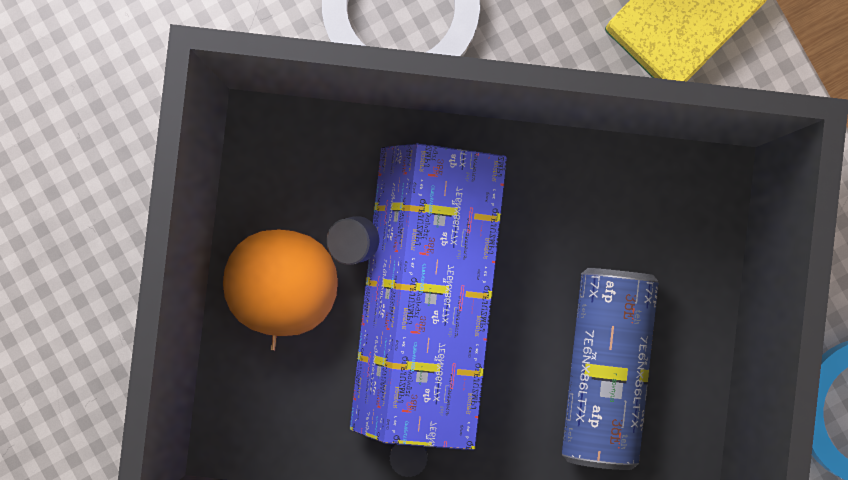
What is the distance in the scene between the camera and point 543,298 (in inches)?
49.84

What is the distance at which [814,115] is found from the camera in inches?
41.41

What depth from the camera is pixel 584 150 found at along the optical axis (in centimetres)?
126.9

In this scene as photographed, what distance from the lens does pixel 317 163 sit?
4.160 ft

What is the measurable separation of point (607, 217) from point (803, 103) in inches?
9.57

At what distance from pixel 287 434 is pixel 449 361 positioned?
0.15 metres

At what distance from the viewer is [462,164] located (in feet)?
3.90

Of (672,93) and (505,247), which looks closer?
(672,93)

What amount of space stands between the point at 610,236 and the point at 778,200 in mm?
144

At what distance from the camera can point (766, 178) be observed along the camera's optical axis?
3.985ft

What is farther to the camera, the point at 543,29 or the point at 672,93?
the point at 543,29

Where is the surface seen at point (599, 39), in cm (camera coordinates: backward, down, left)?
(-127.3, -14.2, -12.4)

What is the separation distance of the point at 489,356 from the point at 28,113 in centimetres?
36.8

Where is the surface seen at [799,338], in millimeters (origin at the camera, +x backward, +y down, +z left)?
(-1054, 58, -220)

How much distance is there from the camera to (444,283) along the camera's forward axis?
118.6cm

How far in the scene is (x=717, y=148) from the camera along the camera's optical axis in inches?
49.95

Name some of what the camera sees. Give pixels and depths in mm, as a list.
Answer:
- box (428,296): 1183 mm
- cap (408,459): 1247 mm
